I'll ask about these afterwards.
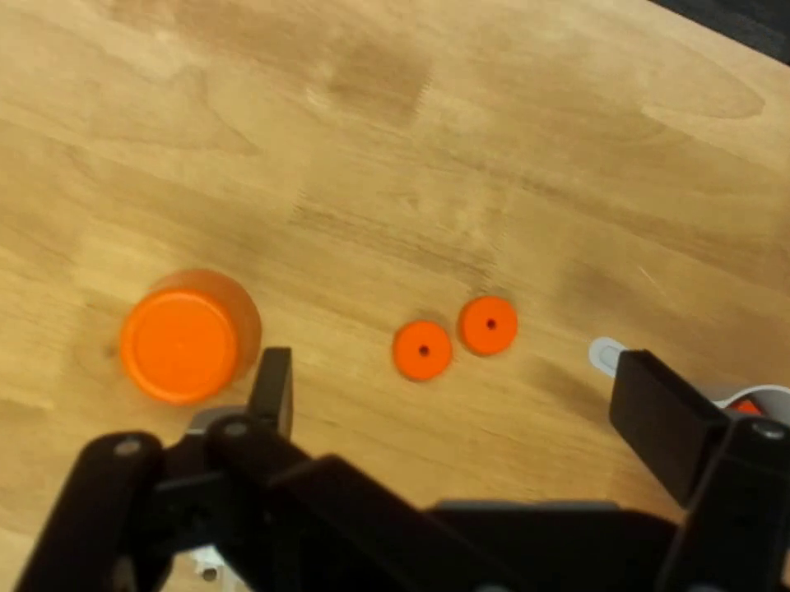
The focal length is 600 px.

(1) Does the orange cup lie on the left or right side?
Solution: Left.
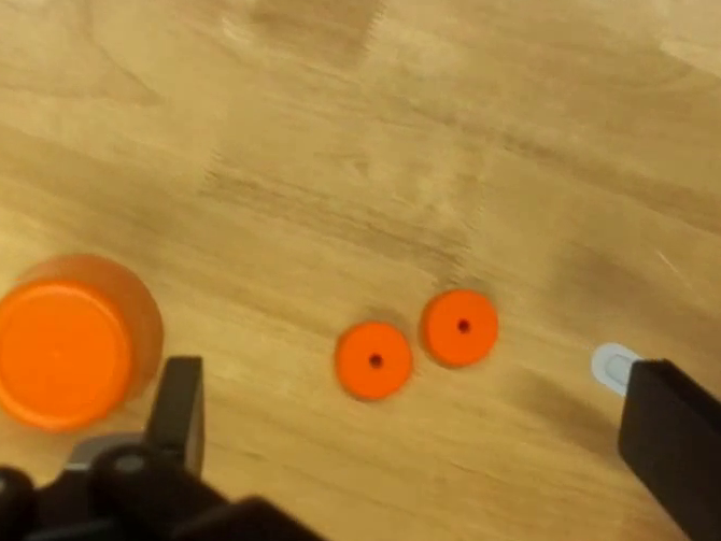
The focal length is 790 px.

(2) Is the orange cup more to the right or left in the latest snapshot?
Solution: Left.
